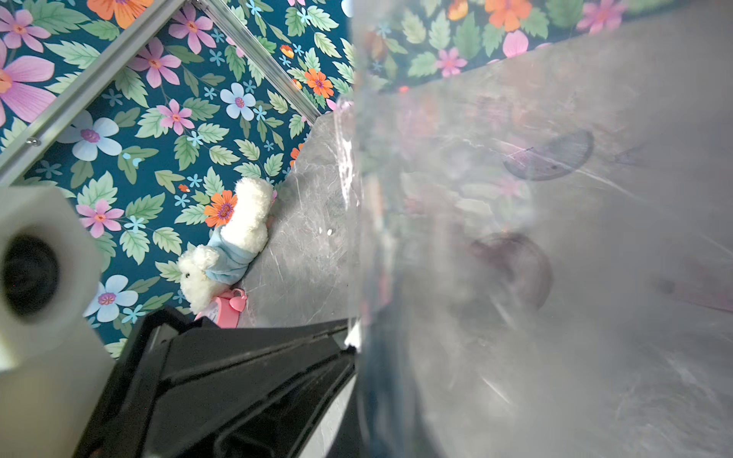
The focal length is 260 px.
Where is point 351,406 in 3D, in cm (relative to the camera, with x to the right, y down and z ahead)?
(-0.7, 4.6, 6.8)

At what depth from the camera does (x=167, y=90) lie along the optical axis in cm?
57.3

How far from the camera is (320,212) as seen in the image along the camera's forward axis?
56.2 centimetres

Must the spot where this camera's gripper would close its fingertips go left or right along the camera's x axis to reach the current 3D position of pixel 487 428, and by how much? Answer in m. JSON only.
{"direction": "right", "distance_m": 0.104}

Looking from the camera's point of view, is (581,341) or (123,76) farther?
(123,76)

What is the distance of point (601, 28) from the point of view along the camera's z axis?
373mm

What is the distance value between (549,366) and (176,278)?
2.435 feet

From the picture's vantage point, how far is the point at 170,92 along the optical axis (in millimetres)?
577

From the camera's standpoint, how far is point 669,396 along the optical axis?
19.7 centimetres

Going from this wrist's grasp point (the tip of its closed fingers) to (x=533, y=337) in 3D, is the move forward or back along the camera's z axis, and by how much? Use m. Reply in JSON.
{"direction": "forward", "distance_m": 0.161}

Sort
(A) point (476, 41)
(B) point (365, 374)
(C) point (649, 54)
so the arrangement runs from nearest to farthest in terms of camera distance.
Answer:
(B) point (365, 374) < (C) point (649, 54) < (A) point (476, 41)

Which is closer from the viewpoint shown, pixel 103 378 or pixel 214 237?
pixel 103 378

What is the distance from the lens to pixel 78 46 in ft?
1.525

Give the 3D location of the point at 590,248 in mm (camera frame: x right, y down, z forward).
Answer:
(218, 24, 263)

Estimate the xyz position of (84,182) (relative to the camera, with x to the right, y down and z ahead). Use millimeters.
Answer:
(-565, -72, 492)

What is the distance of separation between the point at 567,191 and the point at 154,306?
814 mm

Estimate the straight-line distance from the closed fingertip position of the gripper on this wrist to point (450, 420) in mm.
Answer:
229

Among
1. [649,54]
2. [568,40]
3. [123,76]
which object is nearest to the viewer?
[649,54]

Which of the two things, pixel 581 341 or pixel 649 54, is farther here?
pixel 649 54

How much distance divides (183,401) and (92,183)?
2.150 ft

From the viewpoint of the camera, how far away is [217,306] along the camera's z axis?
54.2 cm

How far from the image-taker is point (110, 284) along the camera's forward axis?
0.529 meters

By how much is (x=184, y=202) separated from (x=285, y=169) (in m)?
0.284

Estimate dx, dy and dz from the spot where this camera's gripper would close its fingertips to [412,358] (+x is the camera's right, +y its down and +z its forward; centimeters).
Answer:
(4.1, 10.0, 21.2)

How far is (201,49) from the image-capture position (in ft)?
2.019

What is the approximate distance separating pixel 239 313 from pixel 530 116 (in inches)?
25.34

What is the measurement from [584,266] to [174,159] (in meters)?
0.780
